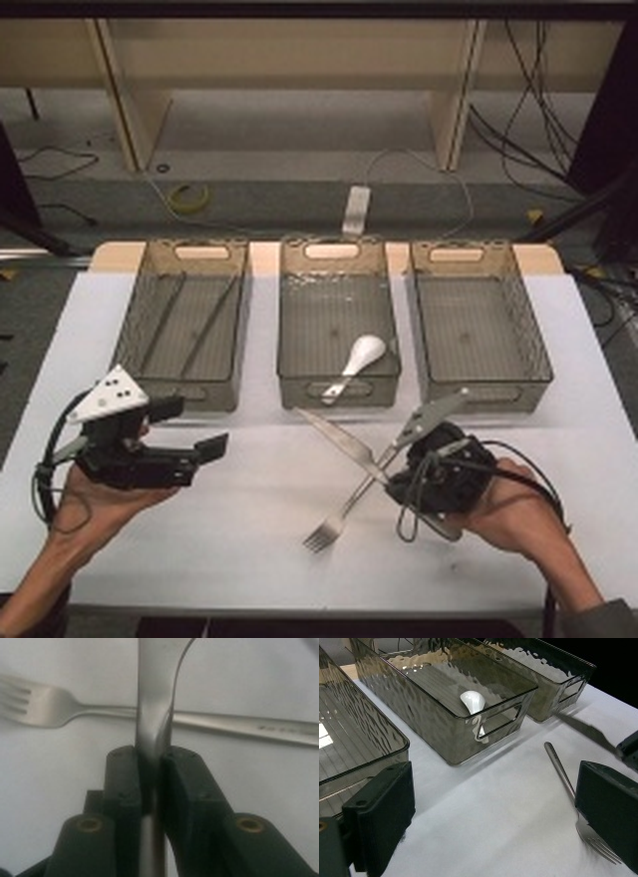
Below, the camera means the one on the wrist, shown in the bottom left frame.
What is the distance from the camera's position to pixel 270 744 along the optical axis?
17.2 cm

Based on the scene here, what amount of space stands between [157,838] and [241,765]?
91 millimetres

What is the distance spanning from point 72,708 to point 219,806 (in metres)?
0.118

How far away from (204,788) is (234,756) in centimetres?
9.5

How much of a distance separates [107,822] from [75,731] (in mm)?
109

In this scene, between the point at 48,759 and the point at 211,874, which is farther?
the point at 48,759

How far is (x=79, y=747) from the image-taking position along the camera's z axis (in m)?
0.166

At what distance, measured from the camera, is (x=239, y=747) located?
0.171m

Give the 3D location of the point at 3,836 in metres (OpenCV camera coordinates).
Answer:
(-0.077, 0.039, 0.154)

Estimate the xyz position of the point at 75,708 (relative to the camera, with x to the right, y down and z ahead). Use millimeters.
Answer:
(-45, -26, 169)

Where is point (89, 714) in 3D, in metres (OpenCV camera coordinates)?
(-0.038, -0.023, 0.170)

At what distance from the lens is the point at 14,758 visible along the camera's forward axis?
163mm

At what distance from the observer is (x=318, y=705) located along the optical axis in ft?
0.585

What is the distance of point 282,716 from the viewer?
0.176m

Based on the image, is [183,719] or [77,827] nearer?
[77,827]

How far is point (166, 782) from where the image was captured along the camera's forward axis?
9.3 centimetres

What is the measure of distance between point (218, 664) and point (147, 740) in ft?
0.332

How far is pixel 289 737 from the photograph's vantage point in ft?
0.566

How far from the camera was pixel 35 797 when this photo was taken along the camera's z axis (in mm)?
159

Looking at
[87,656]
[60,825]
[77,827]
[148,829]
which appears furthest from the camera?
[87,656]

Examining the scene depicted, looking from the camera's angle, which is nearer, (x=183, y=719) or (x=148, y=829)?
(x=148, y=829)

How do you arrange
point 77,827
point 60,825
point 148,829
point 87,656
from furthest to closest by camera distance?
point 87,656, point 60,825, point 148,829, point 77,827

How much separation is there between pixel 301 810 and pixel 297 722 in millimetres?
45
